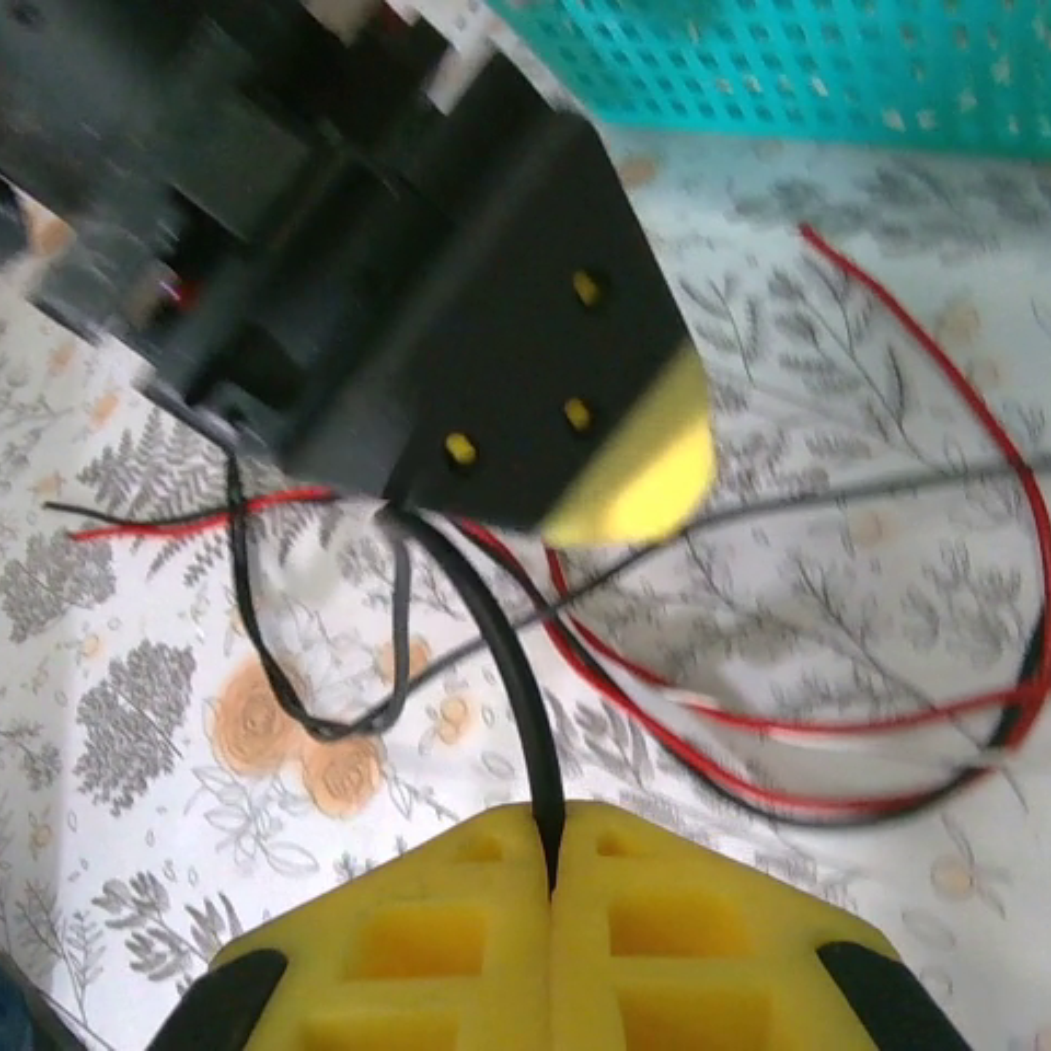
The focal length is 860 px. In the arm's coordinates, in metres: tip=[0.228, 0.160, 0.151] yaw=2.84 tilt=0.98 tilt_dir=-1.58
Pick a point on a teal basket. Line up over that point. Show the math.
Teal basket: at (1010, 77)
Spot straight below the gripper: (771, 912)
Error right in the image ≈ 0.095 m
Error up in the image ≈ 0.185 m
Image right, in the arm's axes = (cos(yaw), sin(yaw)) = (cos(2.84), sin(2.84)) = (-0.955, 0.297)
Image up, in the arm's axes = (-sin(yaw), cos(yaw)) = (-0.297, -0.955)
Move = error right × image right + error up × image up = 0.095 × (-0.955, 0.297) + 0.185 × (-0.297, -0.955) = (-0.146, -0.148) m
Target = tip + move = (0.228, 0.160) + (-0.146, -0.148) = (0.082, 0.012) m
Distance to move = √((-0.146)² + (-0.148)²) = 0.208 m
Lined up already (within 0.02 m)? 0.208 ≥ 0.02, so no
